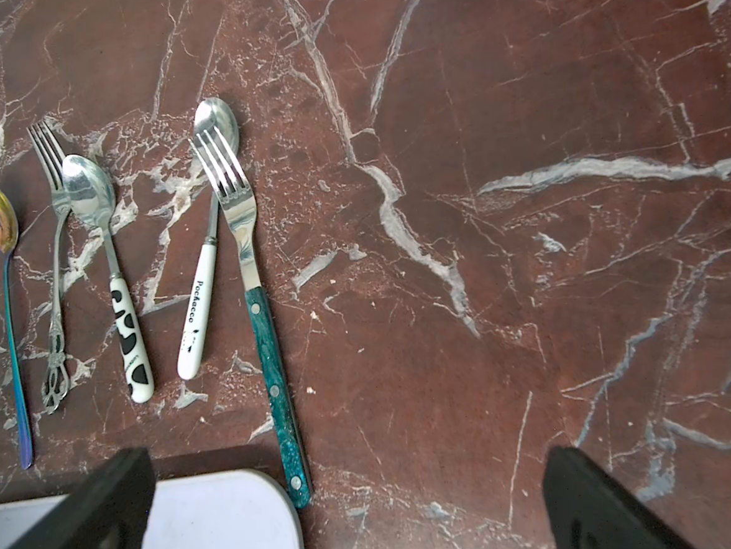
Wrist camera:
[INFO] fingertips to the teal-handled fork @ (x=219, y=162) along approach axis: 0.213m.
[INFO] the teal-handled fork @ (x=219, y=162) left or right of hand: Left.
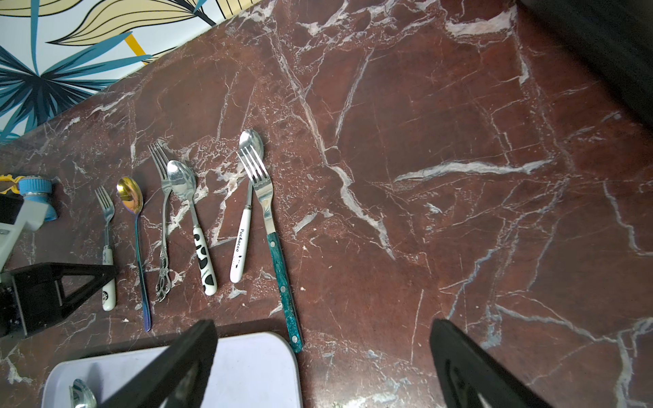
[INFO] fingertips to the teal-handled fork @ (x=252, y=163) along approach axis: 0.213m.
[INFO] the teal-handled fork @ (x=252, y=163) left or right of hand: Left.
